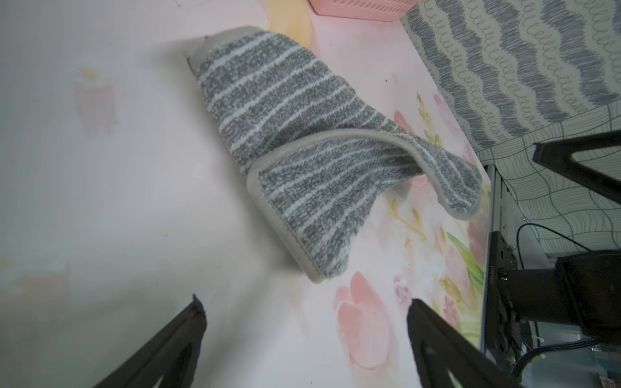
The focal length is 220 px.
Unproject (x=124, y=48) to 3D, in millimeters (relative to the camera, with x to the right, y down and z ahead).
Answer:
(-107, -77, 127)

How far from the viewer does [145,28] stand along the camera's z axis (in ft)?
0.45

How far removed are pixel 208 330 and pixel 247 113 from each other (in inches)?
4.42

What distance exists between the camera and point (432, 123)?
369 mm

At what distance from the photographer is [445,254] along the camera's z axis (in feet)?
0.89

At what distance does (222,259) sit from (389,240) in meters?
0.16

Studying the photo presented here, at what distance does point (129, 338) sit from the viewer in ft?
0.31

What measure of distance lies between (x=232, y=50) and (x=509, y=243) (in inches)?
21.34

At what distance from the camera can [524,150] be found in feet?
1.53

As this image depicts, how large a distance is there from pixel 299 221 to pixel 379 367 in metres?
0.13

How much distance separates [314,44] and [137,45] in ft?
0.55

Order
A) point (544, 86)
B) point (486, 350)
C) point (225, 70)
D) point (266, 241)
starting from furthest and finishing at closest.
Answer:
point (544, 86), point (486, 350), point (266, 241), point (225, 70)

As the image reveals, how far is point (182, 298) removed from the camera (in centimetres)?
11.0

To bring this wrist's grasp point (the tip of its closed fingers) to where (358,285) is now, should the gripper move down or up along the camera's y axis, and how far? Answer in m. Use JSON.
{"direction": "down", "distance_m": 0.024}

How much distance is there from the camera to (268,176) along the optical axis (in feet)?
0.43

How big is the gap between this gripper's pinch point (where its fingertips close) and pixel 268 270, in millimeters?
51

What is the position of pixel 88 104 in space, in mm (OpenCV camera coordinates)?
(-111, -40, 110)

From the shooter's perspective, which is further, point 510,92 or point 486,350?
point 510,92

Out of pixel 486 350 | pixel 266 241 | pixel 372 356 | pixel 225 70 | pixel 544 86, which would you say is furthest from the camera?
pixel 544 86

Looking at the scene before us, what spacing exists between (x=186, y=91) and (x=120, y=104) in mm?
36

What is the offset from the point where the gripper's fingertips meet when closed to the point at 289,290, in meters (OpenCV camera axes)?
(-0.011, 0.012, 0.048)

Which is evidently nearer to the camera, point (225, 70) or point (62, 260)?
point (62, 260)

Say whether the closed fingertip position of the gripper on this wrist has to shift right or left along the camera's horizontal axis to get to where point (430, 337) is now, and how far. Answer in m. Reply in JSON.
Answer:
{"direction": "right", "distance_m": 0.045}

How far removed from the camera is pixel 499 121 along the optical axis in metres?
0.47

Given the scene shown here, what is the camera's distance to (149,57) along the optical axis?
13.4 cm

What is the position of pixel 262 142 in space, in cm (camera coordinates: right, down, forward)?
(-2.7, -2.7, 13.3)

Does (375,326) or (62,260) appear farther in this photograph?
(375,326)
